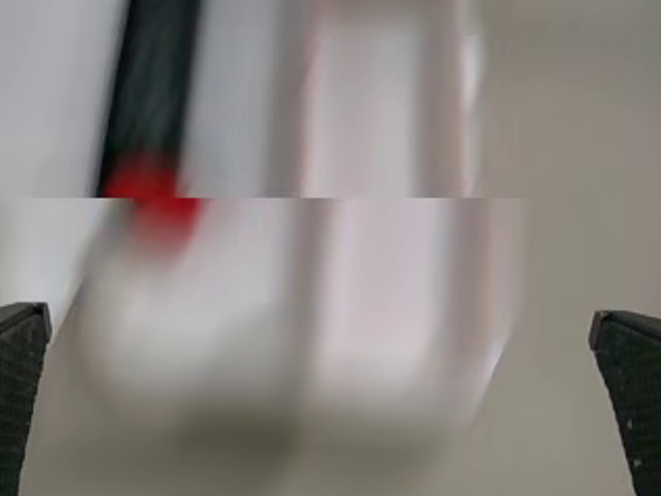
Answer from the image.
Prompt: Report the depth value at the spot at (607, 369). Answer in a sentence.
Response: Looking through the camera, the spot at (607, 369) is about 10.5 cm away.

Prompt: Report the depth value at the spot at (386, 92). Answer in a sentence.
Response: Looking through the camera, the spot at (386, 92) is about 20.2 cm away.

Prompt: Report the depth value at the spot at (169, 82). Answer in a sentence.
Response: Looking through the camera, the spot at (169, 82) is about 19.2 cm away.

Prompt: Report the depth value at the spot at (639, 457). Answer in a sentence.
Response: Looking through the camera, the spot at (639, 457) is about 9.6 cm away.

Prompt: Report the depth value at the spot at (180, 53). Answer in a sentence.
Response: Looking through the camera, the spot at (180, 53) is about 19.6 cm away.

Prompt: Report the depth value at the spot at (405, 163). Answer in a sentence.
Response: Looking through the camera, the spot at (405, 163) is about 19.5 cm away.

